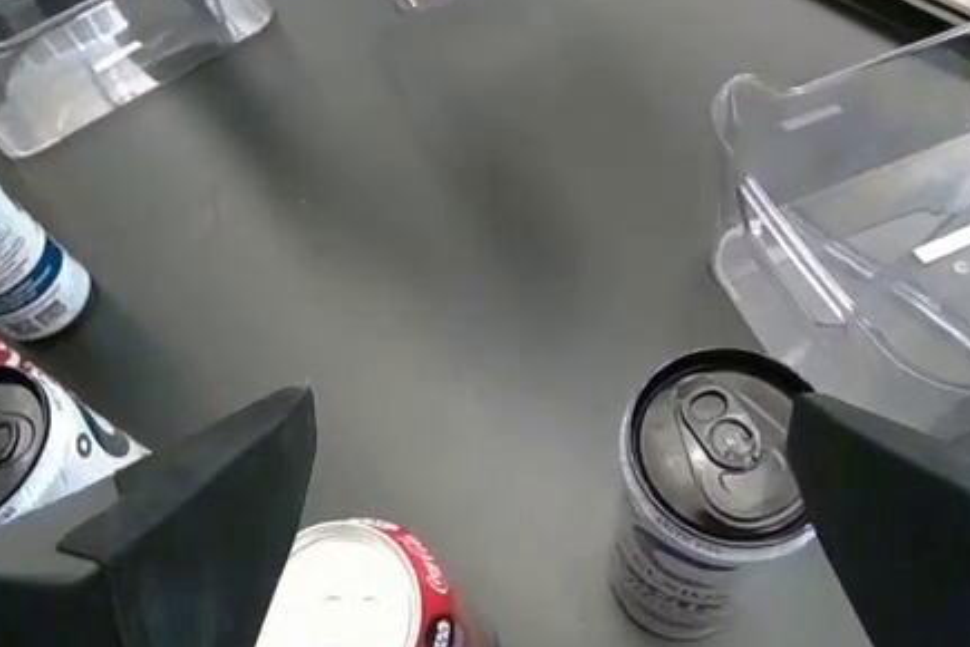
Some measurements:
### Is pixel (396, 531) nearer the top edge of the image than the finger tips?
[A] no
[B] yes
A

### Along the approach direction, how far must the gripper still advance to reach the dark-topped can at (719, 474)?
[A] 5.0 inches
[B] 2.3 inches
B

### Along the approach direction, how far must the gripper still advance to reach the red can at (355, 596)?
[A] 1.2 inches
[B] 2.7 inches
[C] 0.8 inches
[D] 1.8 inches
B

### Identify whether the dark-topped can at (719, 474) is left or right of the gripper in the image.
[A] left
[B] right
B

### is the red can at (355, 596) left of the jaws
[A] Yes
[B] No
A

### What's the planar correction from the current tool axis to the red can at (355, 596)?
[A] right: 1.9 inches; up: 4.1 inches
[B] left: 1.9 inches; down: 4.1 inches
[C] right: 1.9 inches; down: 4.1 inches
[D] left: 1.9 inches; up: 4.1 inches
B

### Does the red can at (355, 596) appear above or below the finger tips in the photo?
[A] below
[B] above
A

